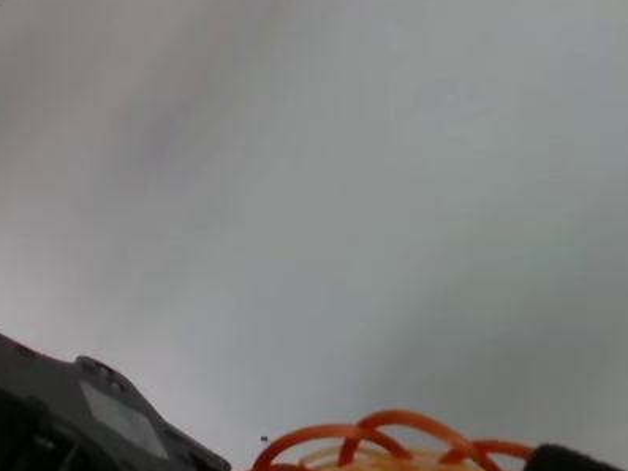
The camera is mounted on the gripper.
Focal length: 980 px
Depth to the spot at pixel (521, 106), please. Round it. Approximately 0.38 m
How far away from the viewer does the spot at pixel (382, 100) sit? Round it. Approximately 0.40 m
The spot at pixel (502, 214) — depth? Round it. Approximately 0.37 m
